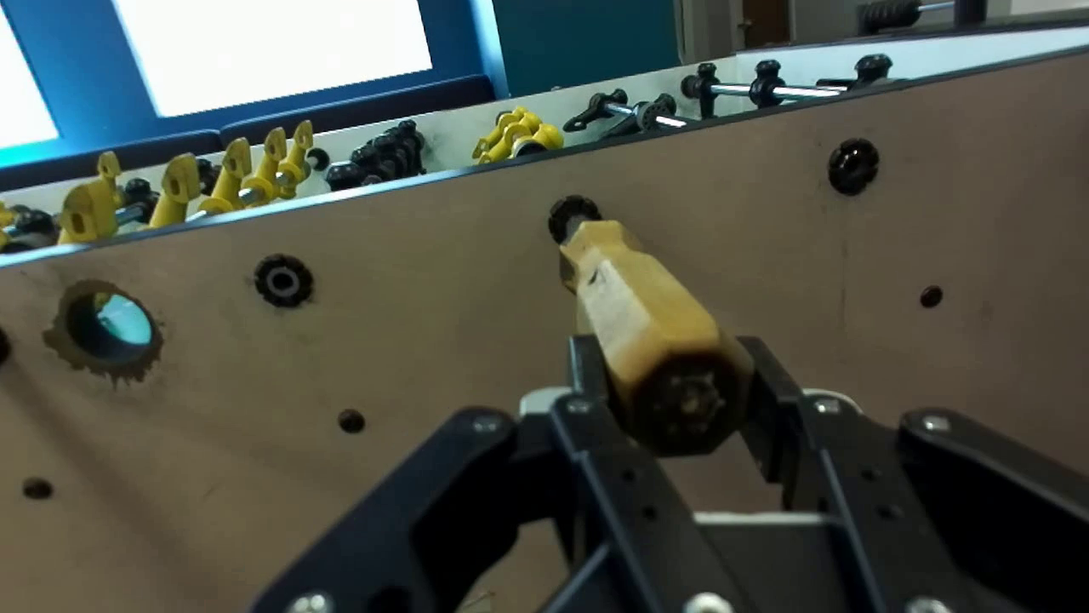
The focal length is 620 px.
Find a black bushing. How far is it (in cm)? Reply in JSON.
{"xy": [573, 209], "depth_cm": 30.8}
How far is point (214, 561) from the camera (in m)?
0.347
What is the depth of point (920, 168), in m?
0.338
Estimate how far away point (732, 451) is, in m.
0.365
